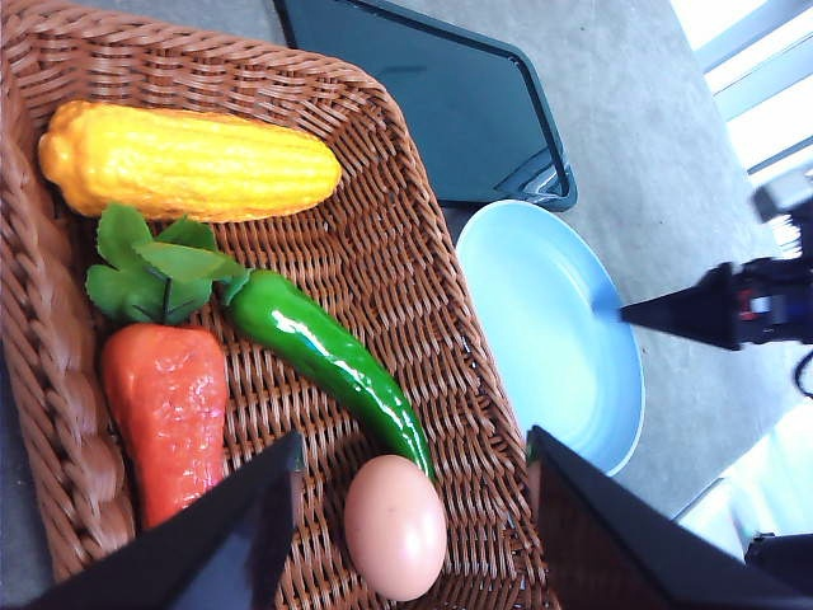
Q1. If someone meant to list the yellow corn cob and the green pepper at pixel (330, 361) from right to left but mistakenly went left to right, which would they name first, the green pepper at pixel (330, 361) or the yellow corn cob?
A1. The yellow corn cob

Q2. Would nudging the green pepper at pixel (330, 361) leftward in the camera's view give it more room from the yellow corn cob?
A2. No

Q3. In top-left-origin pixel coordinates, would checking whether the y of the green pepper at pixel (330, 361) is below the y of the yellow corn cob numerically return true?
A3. No

